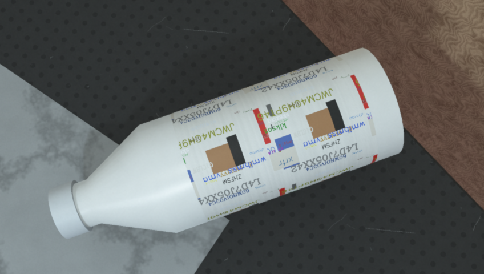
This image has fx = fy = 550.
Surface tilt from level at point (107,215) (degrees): 50 deg
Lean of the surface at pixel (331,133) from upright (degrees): 67 deg
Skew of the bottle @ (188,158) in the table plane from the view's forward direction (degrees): 75 deg
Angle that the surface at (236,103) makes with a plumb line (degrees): 50 deg
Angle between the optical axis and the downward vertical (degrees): 10 deg
